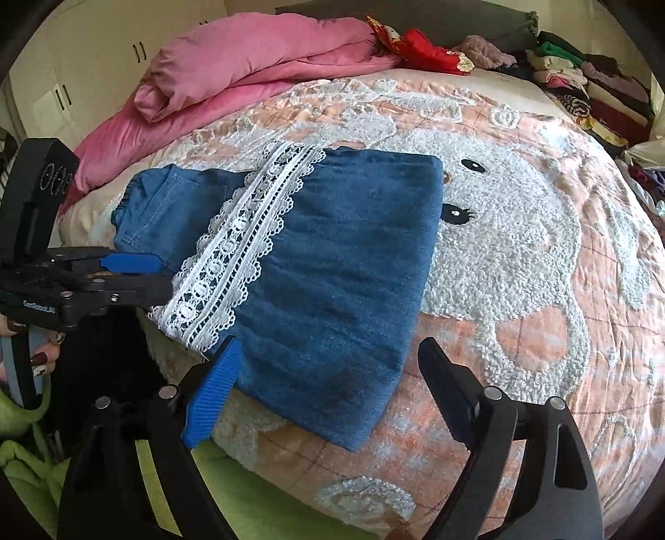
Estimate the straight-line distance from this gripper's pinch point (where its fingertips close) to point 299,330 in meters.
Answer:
0.025

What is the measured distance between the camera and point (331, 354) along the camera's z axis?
0.444 ft

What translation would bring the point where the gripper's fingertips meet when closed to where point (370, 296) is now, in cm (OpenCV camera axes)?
(2.3, -2.3, 2.2)

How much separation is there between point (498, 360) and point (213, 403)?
0.150m

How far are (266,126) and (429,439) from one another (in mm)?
465

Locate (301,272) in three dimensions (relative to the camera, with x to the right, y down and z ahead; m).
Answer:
(-0.019, 0.000, 0.164)

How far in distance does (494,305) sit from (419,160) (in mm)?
137

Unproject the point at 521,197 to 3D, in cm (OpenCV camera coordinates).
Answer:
(19.1, -7.5, 19.4)

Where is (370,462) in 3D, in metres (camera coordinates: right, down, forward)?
(0.023, 0.107, 0.114)

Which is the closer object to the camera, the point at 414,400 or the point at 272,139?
the point at 414,400

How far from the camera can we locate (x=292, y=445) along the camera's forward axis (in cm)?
13.1

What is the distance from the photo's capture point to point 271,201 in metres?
0.194

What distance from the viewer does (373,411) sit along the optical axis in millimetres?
116

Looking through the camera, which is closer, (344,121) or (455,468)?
(455,468)

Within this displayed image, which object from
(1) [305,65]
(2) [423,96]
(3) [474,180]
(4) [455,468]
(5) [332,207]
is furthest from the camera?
(1) [305,65]

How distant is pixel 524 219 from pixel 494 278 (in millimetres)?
82

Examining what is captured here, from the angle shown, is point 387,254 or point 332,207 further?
point 332,207

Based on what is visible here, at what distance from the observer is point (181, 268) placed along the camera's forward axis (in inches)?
6.83

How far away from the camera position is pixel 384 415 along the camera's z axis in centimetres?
12.3

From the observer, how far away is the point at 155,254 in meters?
0.200

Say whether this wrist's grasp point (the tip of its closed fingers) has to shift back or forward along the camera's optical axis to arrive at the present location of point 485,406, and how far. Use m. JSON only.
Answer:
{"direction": "back", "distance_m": 0.068}

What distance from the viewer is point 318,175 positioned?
0.200m

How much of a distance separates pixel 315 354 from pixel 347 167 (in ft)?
0.501

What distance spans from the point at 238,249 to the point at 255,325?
6.0 centimetres

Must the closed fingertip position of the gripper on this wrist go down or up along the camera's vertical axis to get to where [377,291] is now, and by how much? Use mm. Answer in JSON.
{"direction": "up", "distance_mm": 25}

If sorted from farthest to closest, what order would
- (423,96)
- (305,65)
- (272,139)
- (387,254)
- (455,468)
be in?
(305,65)
(423,96)
(272,139)
(387,254)
(455,468)

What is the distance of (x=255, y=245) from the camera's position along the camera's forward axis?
0.180m
